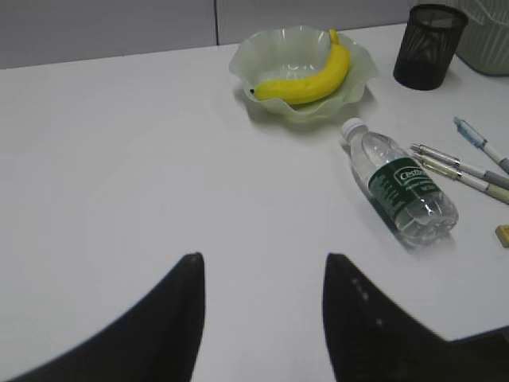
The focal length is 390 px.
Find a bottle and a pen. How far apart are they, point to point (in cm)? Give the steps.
Bottle: at (423, 214), depth ≈ 38.9 cm
Pen: at (471, 134), depth ≈ 53.2 cm
Gap in the image plane ≈ 15.6 cm
Depth gap = 53.2 − 38.9 = 14.3 cm
Total distance = √(gap in the image plane² + depth gap²) = √(15.6² + 14.3²) = 21.2 cm
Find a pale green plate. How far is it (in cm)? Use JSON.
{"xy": [294, 52], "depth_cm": 63.7}
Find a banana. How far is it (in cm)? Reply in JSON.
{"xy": [303, 91], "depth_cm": 54.9}
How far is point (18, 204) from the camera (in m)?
0.45
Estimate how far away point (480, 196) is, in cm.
46.4
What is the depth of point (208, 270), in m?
0.39
